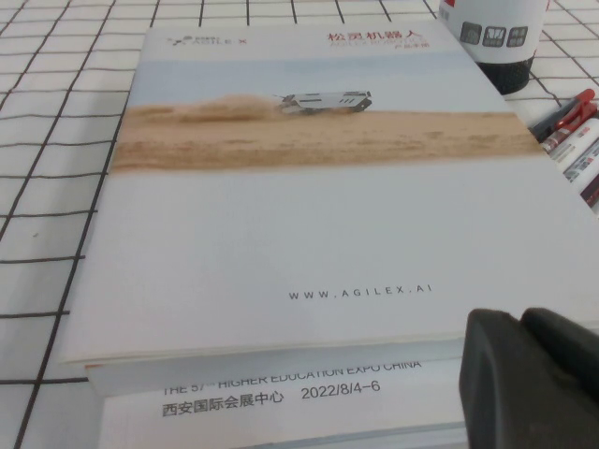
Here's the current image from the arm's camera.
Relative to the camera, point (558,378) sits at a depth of 8.5 centimetres.
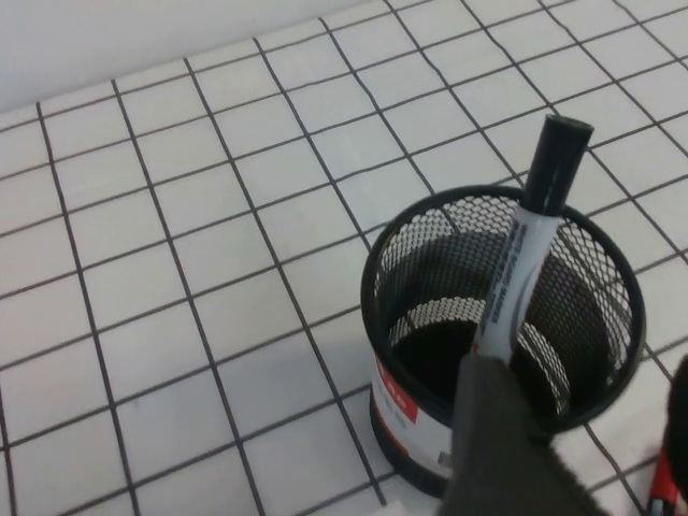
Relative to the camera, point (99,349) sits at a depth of 32.7 centimetres.
